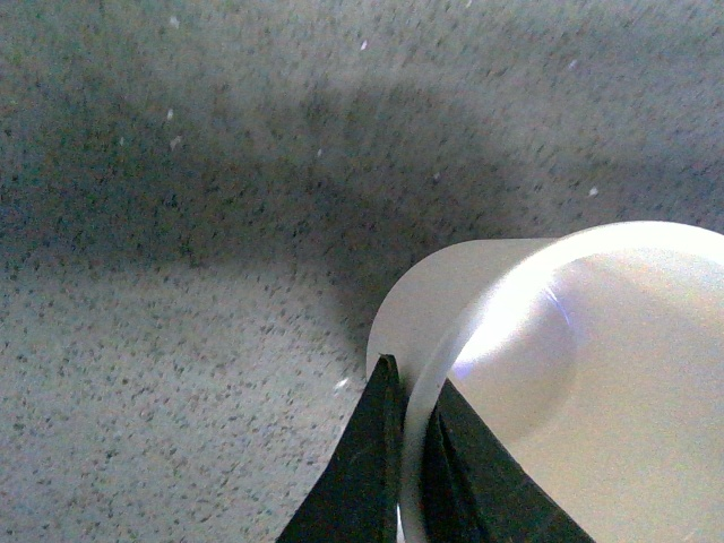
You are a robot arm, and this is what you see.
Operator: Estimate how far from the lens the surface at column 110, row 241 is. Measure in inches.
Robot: Approximately 7.0 in.
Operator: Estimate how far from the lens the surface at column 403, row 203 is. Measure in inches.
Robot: Approximately 7.5 in.
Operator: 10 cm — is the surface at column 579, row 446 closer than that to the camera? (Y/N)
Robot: N.
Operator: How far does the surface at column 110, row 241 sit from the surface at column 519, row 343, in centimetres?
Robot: Approximately 16.6 cm.
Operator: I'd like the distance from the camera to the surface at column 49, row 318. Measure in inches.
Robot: Approximately 6.9 in.
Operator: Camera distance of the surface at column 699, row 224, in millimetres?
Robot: Approximately 207 mm.
